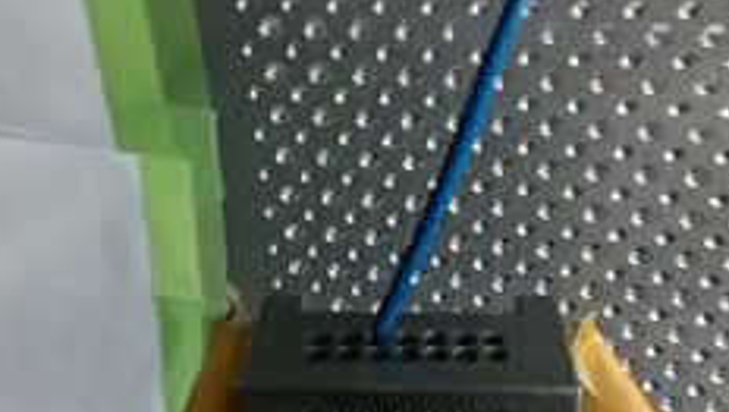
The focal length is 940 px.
**Question:** Depth of the spot at (98, 262) from the viewer?
A: 19.4 inches
B: 69.1 inches
C: 36.6 inches
**Answer:** A

**Question:** I'm checking: the spot at (350, 61) further than 10 inches from the camera?
A: No
B: Yes
**Answer:** B

**Question:** Identify the one closer to the camera: the connector @ (410, 363) or the spot at (17, 404).
A: the connector @ (410, 363)
B: the spot at (17, 404)
**Answer:** A

**Question:** Please tell me the depth of the spot at (51, 121) as seen from the camera.
A: 12.4 inches
B: 8.6 inches
C: 18.0 inches
**Answer:** C

